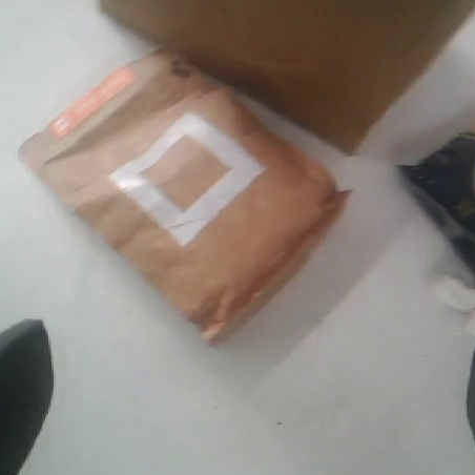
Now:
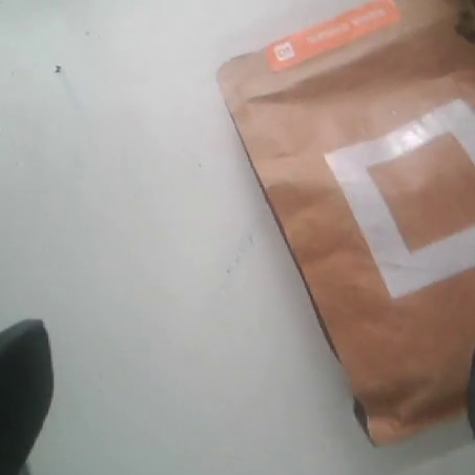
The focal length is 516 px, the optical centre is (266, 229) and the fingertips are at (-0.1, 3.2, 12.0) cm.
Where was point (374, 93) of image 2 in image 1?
[132, 128]
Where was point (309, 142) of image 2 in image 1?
[95, 173]
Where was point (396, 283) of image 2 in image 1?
[182, 235]
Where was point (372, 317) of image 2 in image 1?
[175, 264]
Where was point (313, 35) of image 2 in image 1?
[78, 107]
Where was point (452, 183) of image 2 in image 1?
[196, 162]
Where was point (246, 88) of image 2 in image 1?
[41, 156]
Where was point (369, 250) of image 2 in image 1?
[157, 223]
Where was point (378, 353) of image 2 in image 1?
[189, 285]
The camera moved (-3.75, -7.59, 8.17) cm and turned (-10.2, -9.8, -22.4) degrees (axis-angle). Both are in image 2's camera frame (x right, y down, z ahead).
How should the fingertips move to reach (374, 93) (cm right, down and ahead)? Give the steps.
In image 1: (132, 128)
Lens distortion: small
Corrected for the turn = (132, 128) rotated by (10.2, 9.8, 22.4) degrees = (284, 5)
Parallax in x = 284 - 374 = -90 px
Pixels from centre = 284 - 266 = 18 px
Depth = (focal length * move right - pixels from centre * move ahead) / parallax = (516 * (-3.75) - 18 * 8.17) / (-90) = (-1935 - 147.06) / (-90) = -2082.06 / (-90) = 23.1 cm
Right of the camera = (x - centre x) * depth / focal length = (374 - 266) * 23.1 / 516 = 4.8 cm
Down from the camera = (y - centre y) * depth / focal length = (93 - 229) * 23.1 / 516 = -6.1 cm
From the fingertips = (right, down, depth) - fingertips = (4.8, -6.1, 23.1) - (-0.1, 3.2, 12.0) = (4.9, -9.3, 11.1) cm
Between the fingers? no
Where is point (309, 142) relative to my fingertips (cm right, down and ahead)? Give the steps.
In image 1: (95, 173)
Lens distortion: small
Corrected for the turn = (95, 173) rotated by (10.2, 9.8, 22.4) degrees = (233, 38)
Parallax in y = 38 - 142 = -104 px
Pixels from centre = 38 - 229 = -191 px
Depth = (focal length * move down - pixels from centre * move ahead) / parallax = (516 * (-7.59) - (-191) * 8.17) / (-104) = (-3916.44 - (-1560.47)) / (-104) = -2355.97 / (-104) = 22.7 cm
Right of the camera = (x - centre x) * depth / focal length = (309 - 266) * 22.7 / 516 = 1.9 cm
Down from the camera = (y - centre y) * depth / focal length = (142 - 229) * 22.7 / 516 = -3.8 cm
From the fingertips = (right, down, depth) - fingertips = (1.9, -3.8, 22.7) - (-0.1, 3.2, 12.0) = (2.0, -7.0, 10.7) cm
Between the fingers? no
